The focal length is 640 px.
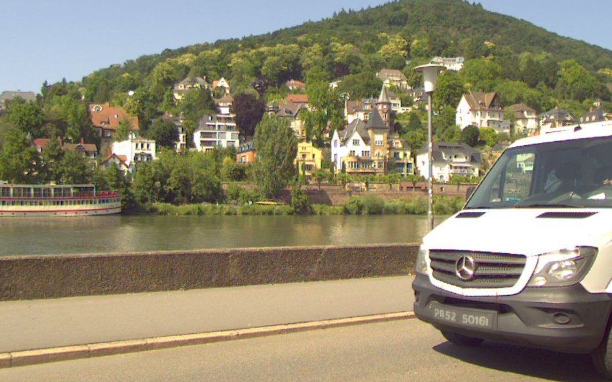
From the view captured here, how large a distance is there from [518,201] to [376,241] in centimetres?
520

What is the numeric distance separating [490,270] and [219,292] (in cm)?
412

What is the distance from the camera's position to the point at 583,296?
592cm

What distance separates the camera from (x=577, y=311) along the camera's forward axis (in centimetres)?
590

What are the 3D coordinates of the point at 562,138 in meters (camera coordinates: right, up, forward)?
(3.08, 0.61, 8.01)

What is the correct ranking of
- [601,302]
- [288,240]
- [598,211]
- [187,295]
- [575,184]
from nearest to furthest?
[601,302] → [598,211] → [575,184] → [187,295] → [288,240]

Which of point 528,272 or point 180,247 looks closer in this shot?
point 528,272

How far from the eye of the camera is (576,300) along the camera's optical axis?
5.92 metres

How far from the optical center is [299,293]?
9528 millimetres

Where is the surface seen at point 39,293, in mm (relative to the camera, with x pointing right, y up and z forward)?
(-3688, -1366, 8560)

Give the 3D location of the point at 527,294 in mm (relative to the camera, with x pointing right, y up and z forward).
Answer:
(2089, -947, 6306)

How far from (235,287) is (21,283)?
308cm

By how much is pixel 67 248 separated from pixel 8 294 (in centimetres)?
97

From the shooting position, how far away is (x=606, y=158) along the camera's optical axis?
820cm

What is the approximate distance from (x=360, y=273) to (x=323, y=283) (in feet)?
5.57

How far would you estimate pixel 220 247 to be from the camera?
10351 millimetres

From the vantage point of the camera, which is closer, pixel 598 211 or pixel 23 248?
pixel 598 211

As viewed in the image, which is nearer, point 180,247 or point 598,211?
point 598,211

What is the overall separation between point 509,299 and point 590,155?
282cm

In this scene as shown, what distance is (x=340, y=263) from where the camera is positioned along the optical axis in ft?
38.5

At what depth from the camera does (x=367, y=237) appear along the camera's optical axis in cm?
1260

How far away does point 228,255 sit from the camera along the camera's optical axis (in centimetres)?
1039

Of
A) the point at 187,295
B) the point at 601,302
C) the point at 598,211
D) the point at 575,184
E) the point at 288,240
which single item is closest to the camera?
the point at 601,302
